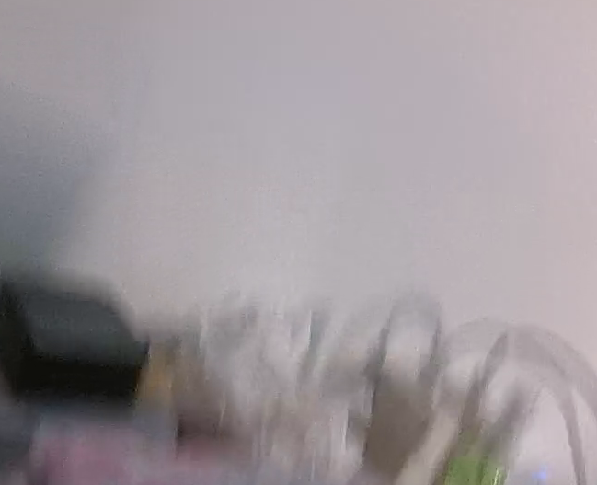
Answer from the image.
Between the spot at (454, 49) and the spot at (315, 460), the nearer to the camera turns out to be the spot at (315, 460).
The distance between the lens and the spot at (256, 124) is 31.4 centimeters.
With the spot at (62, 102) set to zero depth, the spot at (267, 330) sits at 5.0 centimeters.
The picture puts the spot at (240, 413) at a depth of 29.1 centimeters.
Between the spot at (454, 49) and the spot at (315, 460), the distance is 21.6 centimeters.
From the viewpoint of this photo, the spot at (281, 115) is 31.7 centimeters away.
